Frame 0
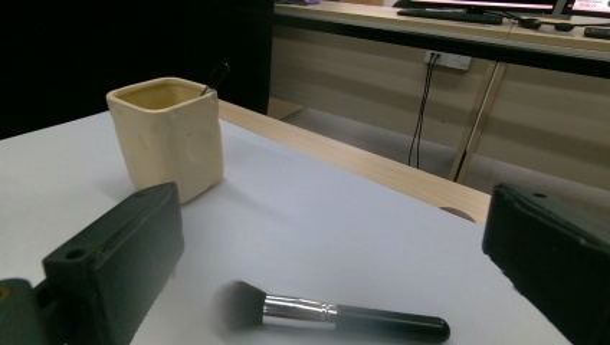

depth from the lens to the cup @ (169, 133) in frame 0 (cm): 27.6
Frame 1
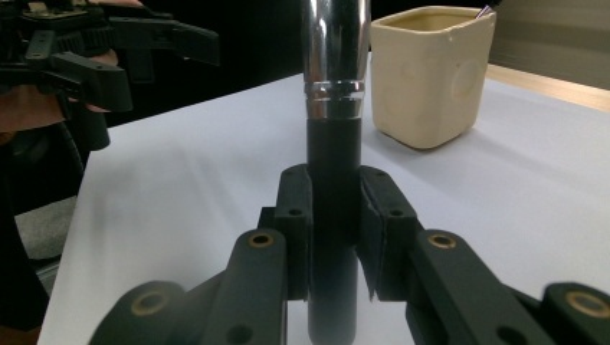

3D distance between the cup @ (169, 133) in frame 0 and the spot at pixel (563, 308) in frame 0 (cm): 28.1
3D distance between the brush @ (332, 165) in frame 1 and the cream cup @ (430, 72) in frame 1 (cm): 20.3
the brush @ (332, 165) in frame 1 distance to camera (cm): 7.9
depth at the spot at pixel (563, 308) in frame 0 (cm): 6.6
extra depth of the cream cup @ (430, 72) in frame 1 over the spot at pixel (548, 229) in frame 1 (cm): 4.1
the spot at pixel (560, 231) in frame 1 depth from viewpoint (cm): 20.0
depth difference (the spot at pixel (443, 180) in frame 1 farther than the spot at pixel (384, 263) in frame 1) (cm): 18.7
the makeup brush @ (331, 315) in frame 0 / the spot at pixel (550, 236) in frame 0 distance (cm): 17.3
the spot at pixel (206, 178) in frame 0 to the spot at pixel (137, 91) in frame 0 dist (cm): 11.2
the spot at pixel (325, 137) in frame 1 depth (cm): 7.8
